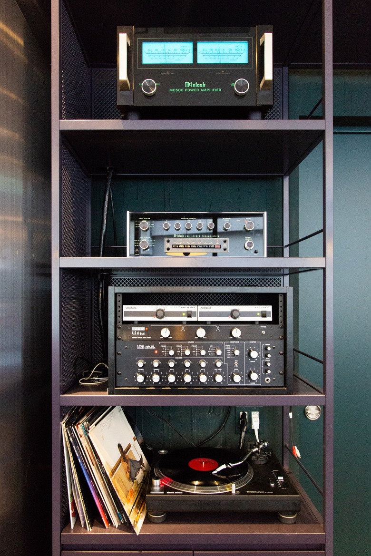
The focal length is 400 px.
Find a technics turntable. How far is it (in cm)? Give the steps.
Pixel: (220, 483)
Endpoints: (150, 481), (294, 486)
Size in pixels = sqrt((294 - 150)**2 + (486 - 481)**2) = 144 px
True size ~ 45.2 cm
Depth = focal length * true size / size in pixels = 400 * 45.2 / 144 = 125.6 cm
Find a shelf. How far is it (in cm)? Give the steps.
Pixel: (189, 263)
Endpoints: (59, 261), (324, 263)
Size in pixels = sqrt((324 - 59)**2 + (263 - 261)**2) = 265 px
True size ~ 78.0 cm
Depth = focal length * true size / size in pixels = 400 * 78.0 / 265 = 117.7 cm
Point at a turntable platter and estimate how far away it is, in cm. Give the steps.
Pixel: (202, 470)
Endpoints: (154, 469), (253, 473)
Size in pixels = sqrt((253 - 154)**2 + (473 - 469)**2) = 99 px
True size ~ 32.2 cm
Depth = focal length * true size / size in pixels = 400 * 32.2 / 99 = 130.1 cm
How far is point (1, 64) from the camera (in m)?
1.146
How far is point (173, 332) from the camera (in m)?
1.226
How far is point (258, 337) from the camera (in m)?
1.228
